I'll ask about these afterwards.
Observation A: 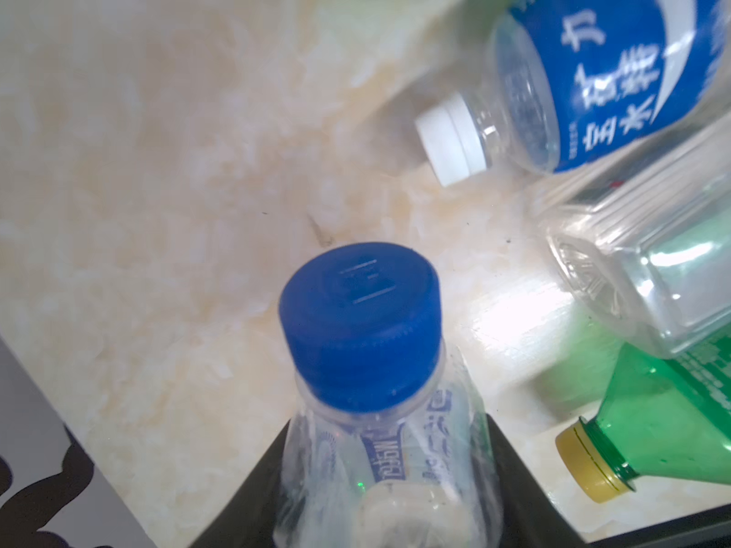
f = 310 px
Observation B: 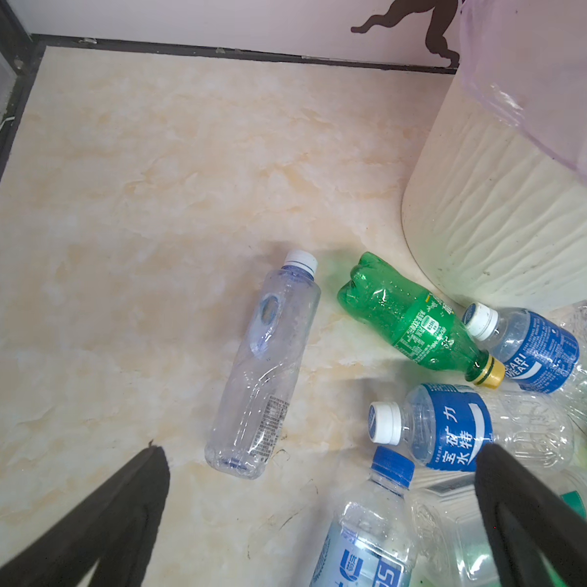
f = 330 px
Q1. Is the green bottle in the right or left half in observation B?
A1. right

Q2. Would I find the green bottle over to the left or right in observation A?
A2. right

